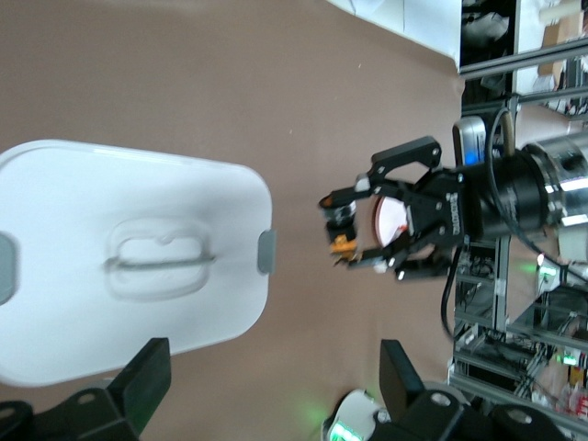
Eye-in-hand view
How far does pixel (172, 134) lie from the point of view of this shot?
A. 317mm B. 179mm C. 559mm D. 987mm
C
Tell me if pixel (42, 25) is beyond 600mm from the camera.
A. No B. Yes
A
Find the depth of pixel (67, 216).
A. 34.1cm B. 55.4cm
A
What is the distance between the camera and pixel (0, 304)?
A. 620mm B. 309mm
B
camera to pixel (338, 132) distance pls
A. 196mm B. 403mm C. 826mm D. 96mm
C
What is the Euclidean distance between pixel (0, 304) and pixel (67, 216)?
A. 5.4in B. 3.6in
B
